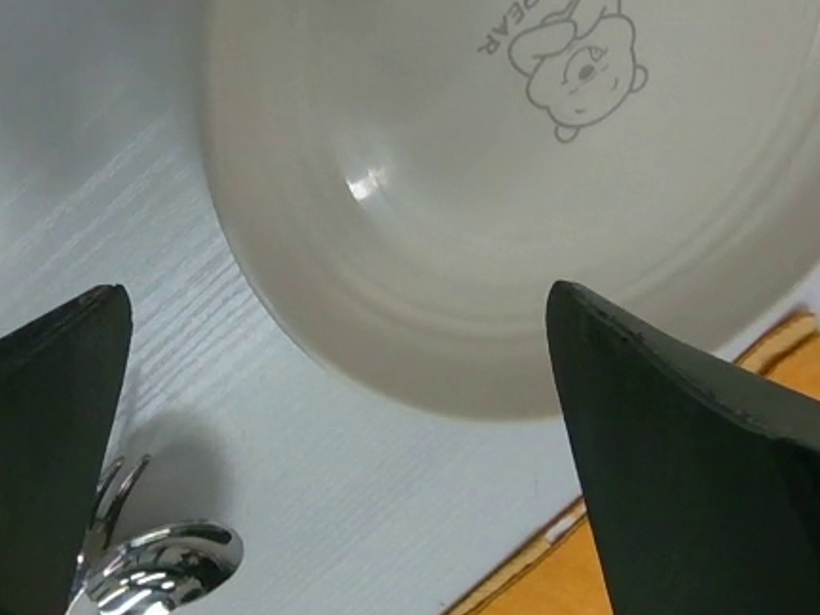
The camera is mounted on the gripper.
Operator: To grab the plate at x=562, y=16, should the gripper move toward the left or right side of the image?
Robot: Right.
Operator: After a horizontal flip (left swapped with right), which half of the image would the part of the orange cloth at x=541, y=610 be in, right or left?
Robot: Left.
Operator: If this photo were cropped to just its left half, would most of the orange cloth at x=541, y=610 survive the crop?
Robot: No.
